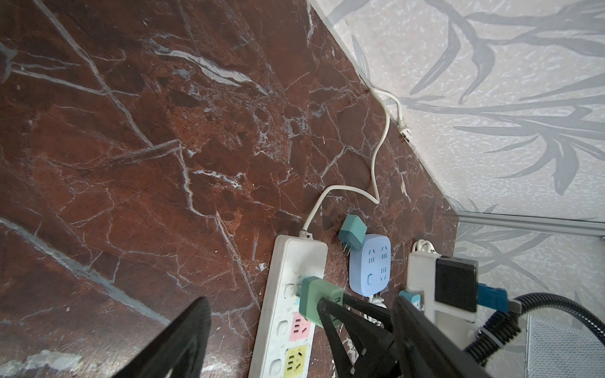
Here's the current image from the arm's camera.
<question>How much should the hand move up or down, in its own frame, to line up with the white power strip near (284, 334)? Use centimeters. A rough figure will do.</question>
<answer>down by 18 cm</answer>
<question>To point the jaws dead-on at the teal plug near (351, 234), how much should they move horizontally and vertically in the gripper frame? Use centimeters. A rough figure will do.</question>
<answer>right by 9 cm / down by 14 cm</answer>
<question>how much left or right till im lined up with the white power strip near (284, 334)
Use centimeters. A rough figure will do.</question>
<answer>left by 2 cm</answer>
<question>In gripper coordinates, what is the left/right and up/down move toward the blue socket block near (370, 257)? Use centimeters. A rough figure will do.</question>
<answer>right by 13 cm / down by 19 cm</answer>
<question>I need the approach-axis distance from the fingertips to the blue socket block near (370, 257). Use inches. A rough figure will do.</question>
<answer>9 in</answer>
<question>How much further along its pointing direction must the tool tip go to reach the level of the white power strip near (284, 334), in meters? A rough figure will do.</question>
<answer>0.10 m</answer>
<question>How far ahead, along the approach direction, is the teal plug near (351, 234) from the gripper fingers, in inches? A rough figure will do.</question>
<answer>9 in</answer>
